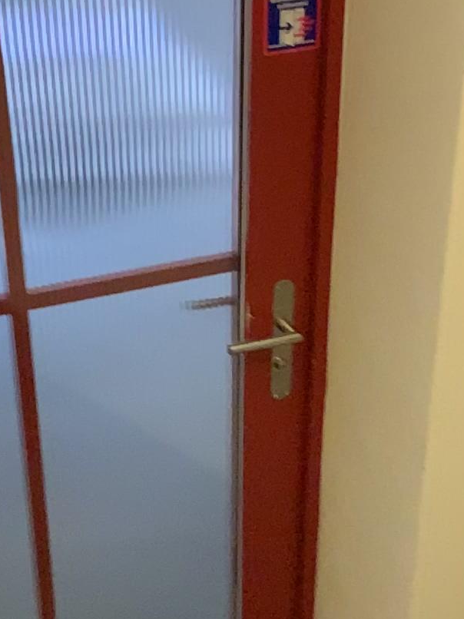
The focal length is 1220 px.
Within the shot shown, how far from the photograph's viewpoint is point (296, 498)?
7.38 ft

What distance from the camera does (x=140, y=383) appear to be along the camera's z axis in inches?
135

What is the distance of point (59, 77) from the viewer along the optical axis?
10.3 feet

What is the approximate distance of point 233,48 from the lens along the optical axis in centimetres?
228

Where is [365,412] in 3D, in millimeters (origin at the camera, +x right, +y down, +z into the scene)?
(216, 167, 1987)

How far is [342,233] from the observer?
1903 mm

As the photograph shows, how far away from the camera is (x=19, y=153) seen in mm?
3338

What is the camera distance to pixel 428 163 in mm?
1733

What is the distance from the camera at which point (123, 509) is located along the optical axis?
3245mm

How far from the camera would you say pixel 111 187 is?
3278 millimetres

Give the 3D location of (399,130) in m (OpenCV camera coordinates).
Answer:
(0.24, -0.26, 1.76)
